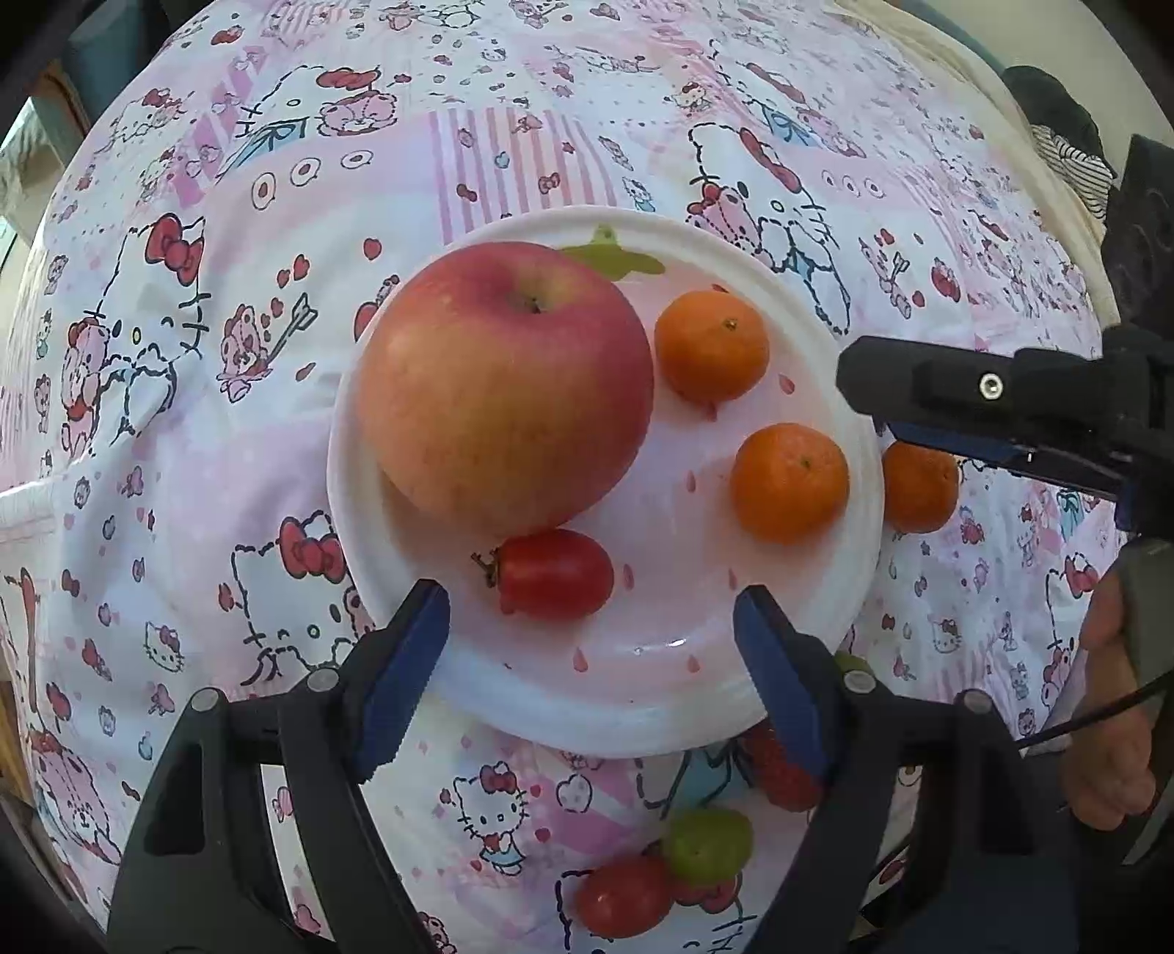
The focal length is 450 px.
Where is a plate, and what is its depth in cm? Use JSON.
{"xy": [650, 677], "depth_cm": 13.5}
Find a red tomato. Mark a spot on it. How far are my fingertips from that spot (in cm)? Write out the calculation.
Where the fingertips would meet: pixel (589, 589), depth ≈ 13.1 cm
Red tomato: pixel (552, 574), depth ≈ 12.7 cm
Forward = object depth - fingertip depth = 12.7 - 13.1 = -0.4 cm
Right of the fingertips ≈ -1.1 cm
Down from the fingertips ≈ -0.5 cm
Total distance = sqrt(forward^2 + right^2 + down^2) = sqrt((-0.4)^2 + (-1.1)^2 + (-0.5)^2) = 1.3 cm
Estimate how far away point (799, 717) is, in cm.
6.8
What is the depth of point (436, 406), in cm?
8.7
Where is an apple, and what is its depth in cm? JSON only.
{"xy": [503, 409], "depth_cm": 8.8}
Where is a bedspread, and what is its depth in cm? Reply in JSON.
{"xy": [295, 153], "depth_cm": 13.3}
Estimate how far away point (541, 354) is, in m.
0.090
